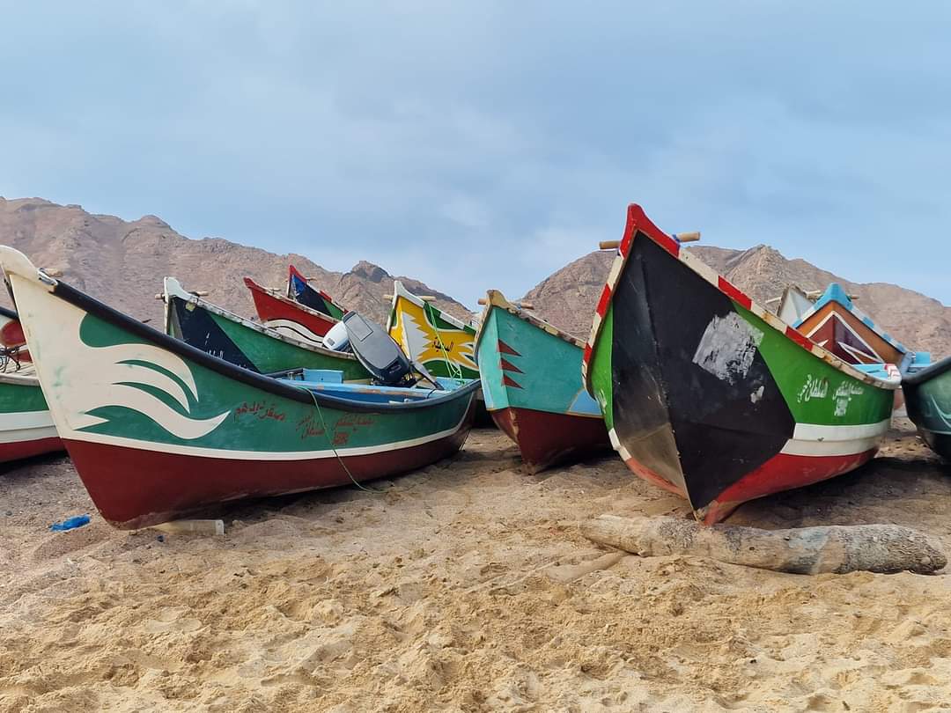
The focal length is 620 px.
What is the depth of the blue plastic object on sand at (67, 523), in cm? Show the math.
Opposite edges: (50, 529), (90, 517)
True size ≈ 30.1 cm
Size in the image = √((90 - 50)² + (529 - 517)²) = 42 px
Depth = focal length × true size / size in the image = 620 × 30.1 / 42 = 444.3 cm
